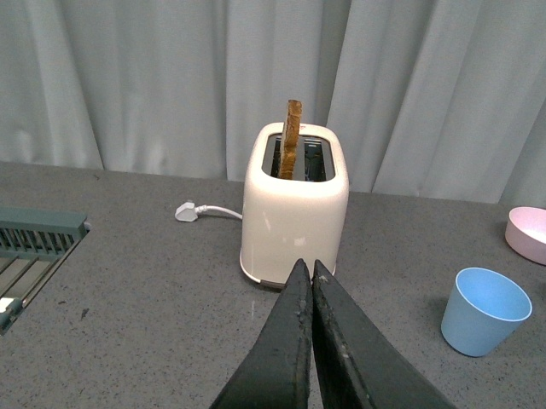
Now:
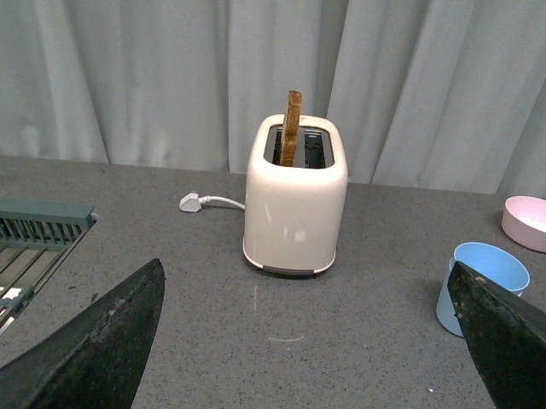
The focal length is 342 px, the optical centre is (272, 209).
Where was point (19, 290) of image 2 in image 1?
[8, 303]
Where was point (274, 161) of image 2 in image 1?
[272, 172]
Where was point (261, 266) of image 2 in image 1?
[259, 280]
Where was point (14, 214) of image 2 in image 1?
[5, 223]
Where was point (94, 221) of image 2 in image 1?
[87, 230]
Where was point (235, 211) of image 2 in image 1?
[233, 221]
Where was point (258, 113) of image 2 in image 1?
[256, 119]
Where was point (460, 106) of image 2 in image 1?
[463, 115]
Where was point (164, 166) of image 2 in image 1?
[160, 173]
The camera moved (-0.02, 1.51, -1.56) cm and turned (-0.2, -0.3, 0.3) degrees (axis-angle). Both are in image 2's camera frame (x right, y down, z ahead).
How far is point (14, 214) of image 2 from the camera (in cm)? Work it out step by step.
In image 1: (5, 223)
Lens distortion: small
Without the rotation = (5, 223) rotated by (0.2, 0.3, -0.3) degrees = (8, 223)
Disparity in y = 223 - 214 = 9 px, too small to triangulate
Estimated depth ~ 57.5 cm
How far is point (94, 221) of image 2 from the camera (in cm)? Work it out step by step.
In image 1: (87, 230)
Lens distortion: small
Without the rotation = (87, 230) rotated by (0.2, 0.3, -0.3) degrees = (89, 230)
Disparity in y = 230 - 221 = 9 px, too small to triangulate
Estimated depth ~ 59.0 cm
